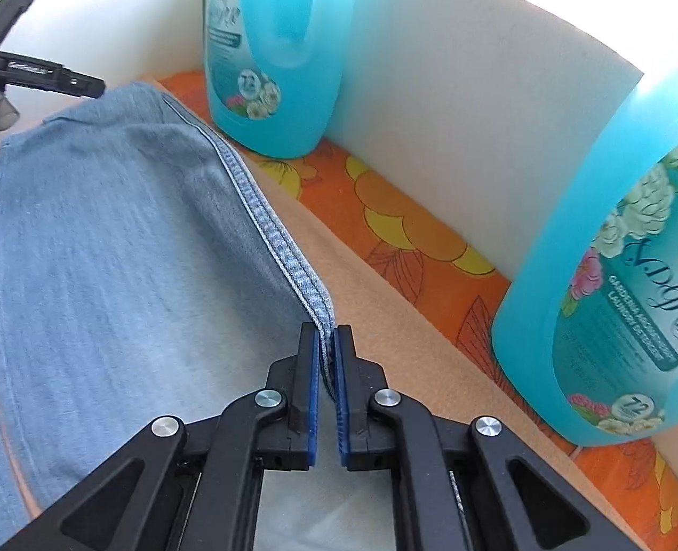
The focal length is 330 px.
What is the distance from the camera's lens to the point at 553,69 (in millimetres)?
126

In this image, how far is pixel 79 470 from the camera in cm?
10.0

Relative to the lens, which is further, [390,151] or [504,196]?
[390,151]

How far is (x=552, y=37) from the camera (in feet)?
0.38

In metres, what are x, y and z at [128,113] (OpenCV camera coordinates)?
(-0.220, -0.167, 0.262)

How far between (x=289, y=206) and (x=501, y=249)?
15.9 centimetres

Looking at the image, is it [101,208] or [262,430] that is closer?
[262,430]

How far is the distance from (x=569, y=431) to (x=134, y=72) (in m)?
0.56

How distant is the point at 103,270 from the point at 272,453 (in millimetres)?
173

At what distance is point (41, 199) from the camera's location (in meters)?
0.19

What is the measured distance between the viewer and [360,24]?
200 mm

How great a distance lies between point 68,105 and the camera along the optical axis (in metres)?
0.26

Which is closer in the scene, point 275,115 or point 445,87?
point 445,87

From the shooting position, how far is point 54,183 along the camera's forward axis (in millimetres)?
199

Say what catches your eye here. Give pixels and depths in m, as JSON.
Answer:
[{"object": "pants", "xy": [105, 260], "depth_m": 0.173}]

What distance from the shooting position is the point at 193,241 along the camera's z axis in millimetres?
194

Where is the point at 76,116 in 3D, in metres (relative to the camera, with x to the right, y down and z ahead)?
(-0.288, -0.171, 0.242)

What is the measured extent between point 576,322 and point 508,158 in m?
0.11
